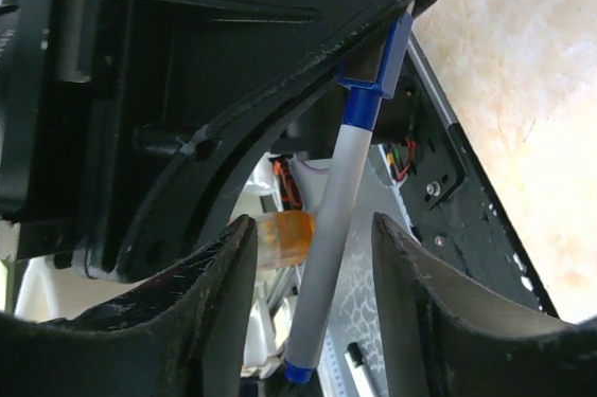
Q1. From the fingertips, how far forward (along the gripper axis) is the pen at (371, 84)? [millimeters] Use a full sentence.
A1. Counting only the direction the gripper points, the pen at (371, 84) is ahead of the jaw tips by 14 millimeters.

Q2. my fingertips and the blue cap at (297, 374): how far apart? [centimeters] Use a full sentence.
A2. The blue cap at (297, 374) sits 5 centimeters from the gripper's fingertips.

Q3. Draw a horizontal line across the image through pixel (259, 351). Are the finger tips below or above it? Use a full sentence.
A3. The finger tips appear above pixel (259, 351) in the image.

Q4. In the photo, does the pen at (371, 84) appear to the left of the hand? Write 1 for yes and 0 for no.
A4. 0

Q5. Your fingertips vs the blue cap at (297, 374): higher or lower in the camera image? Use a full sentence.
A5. The fingertips are higher in the camera image.

